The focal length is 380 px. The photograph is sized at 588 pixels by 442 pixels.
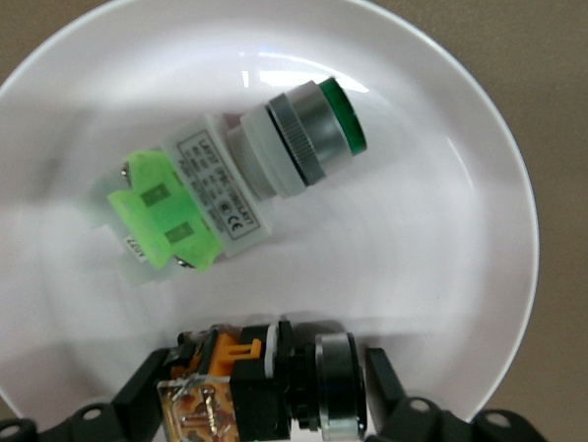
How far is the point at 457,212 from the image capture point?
0.427 feet

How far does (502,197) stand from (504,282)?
0.030 m

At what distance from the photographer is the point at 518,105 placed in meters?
0.126

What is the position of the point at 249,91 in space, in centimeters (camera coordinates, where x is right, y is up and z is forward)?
(-1.4, 4.1, 11.9)

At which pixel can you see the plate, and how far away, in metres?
(449, 260), 0.137 metres

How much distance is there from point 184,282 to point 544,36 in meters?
0.146

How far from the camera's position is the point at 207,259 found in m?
0.105

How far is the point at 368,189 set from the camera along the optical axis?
13.0 cm

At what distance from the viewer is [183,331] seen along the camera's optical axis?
145 mm

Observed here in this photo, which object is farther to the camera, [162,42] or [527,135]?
[527,135]

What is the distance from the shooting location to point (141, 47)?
10.8cm

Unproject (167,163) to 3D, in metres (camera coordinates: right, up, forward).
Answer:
(-0.032, 0.015, 0.098)

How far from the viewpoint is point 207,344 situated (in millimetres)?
135

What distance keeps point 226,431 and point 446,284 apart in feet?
0.302

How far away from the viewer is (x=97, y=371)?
0.145 meters

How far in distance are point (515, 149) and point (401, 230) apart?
0.044 metres

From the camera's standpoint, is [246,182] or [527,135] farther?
[527,135]

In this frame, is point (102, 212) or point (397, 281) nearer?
point (102, 212)
